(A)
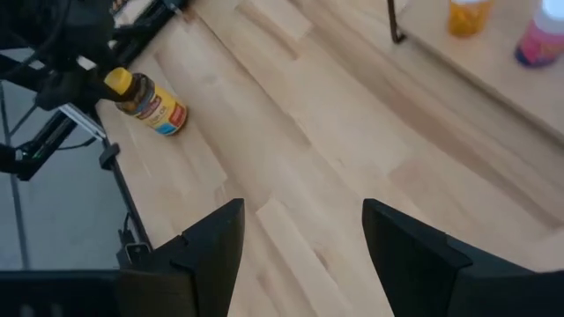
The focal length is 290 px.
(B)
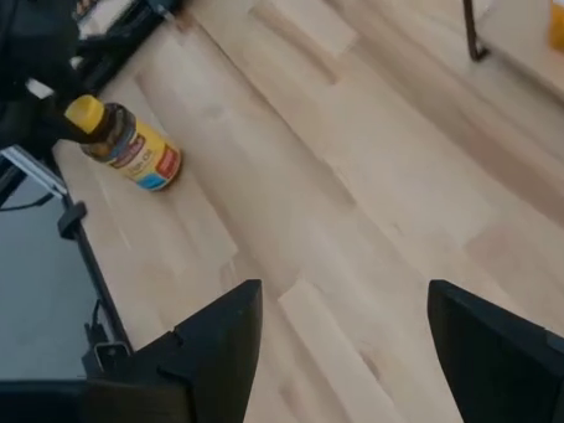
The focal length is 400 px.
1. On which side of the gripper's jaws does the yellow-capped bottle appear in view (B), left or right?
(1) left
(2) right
(1) left
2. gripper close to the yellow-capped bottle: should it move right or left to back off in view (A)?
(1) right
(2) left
(1) right
